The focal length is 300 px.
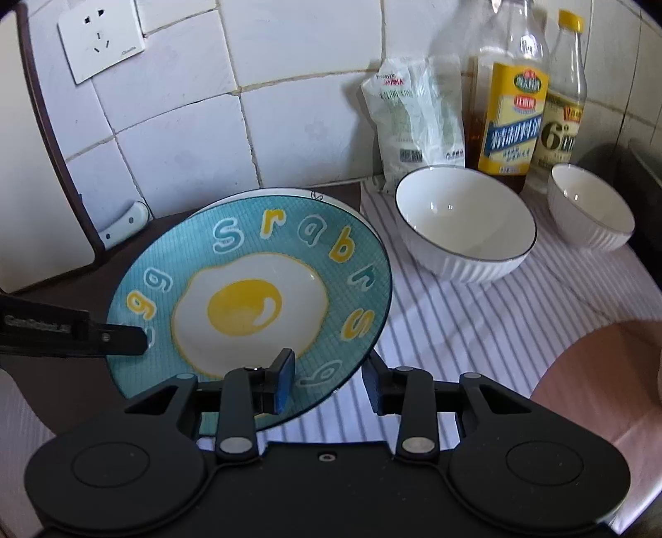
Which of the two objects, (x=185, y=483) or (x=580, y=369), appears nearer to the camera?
(x=185, y=483)

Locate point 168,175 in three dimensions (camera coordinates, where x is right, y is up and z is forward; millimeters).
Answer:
(-192, 113, 318)

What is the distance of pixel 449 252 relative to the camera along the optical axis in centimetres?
19.2

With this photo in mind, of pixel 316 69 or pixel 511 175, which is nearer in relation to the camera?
pixel 316 69

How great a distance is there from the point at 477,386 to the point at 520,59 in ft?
1.050

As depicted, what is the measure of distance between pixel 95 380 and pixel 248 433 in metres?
0.253

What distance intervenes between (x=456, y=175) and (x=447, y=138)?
2.57 inches

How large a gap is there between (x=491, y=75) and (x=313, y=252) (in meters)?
0.278

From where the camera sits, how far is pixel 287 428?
0.181 meters

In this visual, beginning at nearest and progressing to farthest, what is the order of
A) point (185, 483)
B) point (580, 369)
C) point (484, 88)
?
point (185, 483) → point (580, 369) → point (484, 88)

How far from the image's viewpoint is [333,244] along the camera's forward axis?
201 mm

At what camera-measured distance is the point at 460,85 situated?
280 millimetres

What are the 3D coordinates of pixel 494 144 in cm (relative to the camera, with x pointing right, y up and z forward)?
(17.5, 13.4, 27.6)

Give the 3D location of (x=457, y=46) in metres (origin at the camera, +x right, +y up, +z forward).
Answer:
(0.138, 0.245, 0.250)

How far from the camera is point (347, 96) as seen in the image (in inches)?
11.43

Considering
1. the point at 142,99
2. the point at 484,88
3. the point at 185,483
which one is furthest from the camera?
the point at 484,88

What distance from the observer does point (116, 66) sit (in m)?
0.203

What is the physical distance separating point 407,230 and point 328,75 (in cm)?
18.8

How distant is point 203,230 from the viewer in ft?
0.721

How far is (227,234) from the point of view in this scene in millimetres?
221

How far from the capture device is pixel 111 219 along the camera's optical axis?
0.334 metres

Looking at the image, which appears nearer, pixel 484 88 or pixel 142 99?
pixel 142 99

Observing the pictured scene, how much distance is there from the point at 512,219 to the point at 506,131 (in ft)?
0.364
